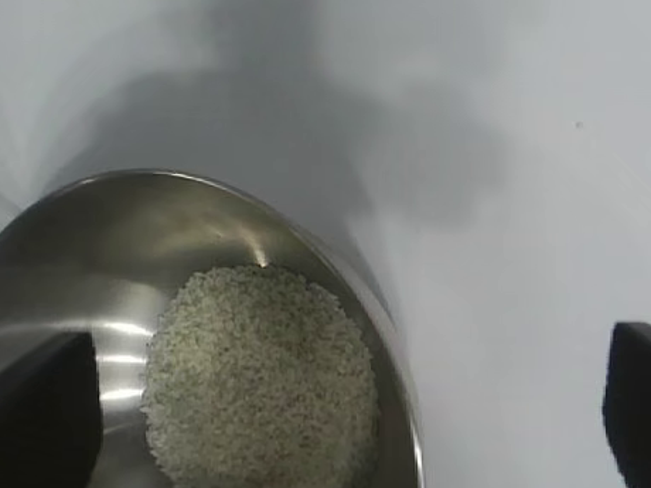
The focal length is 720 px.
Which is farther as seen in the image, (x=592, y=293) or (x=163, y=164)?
(x=163, y=164)

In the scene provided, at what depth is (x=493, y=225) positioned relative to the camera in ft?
0.917

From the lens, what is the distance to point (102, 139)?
13.43 inches

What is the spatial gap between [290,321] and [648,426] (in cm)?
20.0

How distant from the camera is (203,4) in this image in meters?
0.325

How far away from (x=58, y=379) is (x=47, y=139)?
0.888 feet

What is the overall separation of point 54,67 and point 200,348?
15.7 cm

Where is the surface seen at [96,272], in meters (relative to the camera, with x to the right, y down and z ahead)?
(-0.092, 0.011, 0.298)

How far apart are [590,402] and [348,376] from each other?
89mm

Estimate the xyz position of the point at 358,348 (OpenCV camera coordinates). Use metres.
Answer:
(0.013, 0.041, 0.288)

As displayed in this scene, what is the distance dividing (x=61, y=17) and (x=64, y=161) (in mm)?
71

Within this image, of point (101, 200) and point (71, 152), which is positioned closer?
point (101, 200)

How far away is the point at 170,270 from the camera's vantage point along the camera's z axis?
0.314 meters

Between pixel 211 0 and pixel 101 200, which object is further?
pixel 211 0

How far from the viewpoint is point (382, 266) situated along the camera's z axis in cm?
29.4

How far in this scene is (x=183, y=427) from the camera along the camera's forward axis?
31.1cm

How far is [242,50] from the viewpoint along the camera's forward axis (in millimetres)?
318

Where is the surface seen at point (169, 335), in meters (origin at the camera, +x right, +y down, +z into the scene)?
(-0.067, 0.039, 0.317)

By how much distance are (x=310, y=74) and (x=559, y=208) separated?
0.383 feet

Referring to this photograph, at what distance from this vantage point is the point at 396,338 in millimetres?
274

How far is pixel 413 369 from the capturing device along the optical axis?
289 millimetres
